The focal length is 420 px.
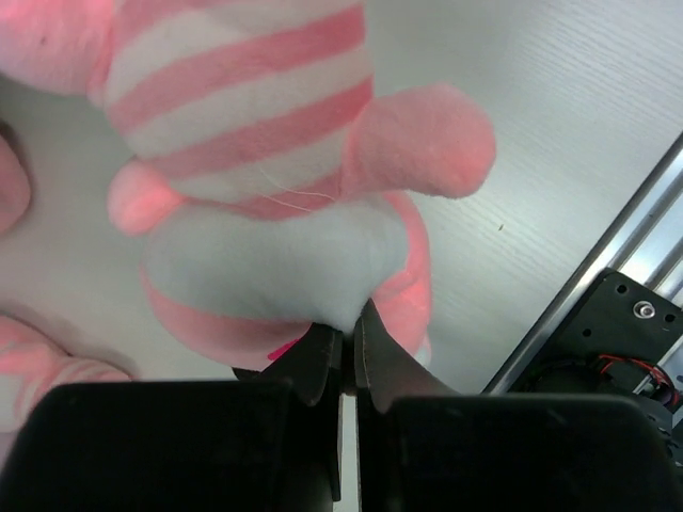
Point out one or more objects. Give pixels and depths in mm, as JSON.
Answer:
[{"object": "close pink plush toy", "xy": [245, 117], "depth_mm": 107}]

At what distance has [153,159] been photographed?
0.119 metres

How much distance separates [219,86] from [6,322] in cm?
38.2

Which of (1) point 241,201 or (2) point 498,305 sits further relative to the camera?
(2) point 498,305

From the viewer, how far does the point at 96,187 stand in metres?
0.356

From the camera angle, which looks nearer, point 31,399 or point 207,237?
point 207,237

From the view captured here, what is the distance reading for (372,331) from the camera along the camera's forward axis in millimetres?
108

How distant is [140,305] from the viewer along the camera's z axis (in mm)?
371

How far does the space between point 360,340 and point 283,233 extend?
38mm

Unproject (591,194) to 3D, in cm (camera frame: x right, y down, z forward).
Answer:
(17.8, -4.5, 30.1)

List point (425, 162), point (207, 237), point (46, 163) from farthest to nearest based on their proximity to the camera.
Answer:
point (46, 163) > point (207, 237) > point (425, 162)

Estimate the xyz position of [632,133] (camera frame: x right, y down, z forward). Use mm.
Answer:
(201, -86, 290)

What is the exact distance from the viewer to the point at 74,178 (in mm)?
358

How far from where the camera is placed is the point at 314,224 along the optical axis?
0.116 metres

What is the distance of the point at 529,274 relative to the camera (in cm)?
31.7

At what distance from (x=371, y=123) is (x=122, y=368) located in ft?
1.248

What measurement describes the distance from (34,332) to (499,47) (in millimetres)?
451

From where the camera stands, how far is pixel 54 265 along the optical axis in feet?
1.234
